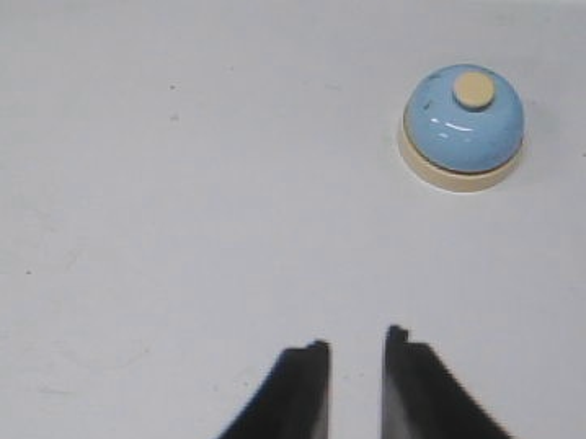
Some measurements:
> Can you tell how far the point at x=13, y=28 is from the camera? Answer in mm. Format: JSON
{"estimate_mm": 437}
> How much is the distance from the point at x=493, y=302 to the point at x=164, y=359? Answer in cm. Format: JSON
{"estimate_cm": 15.1}
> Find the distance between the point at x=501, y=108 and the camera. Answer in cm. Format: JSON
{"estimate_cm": 37.5}
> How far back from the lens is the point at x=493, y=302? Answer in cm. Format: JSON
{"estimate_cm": 36.6}
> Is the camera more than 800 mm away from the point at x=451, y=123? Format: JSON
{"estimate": false}
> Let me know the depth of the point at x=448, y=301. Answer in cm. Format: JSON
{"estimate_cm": 36.7}
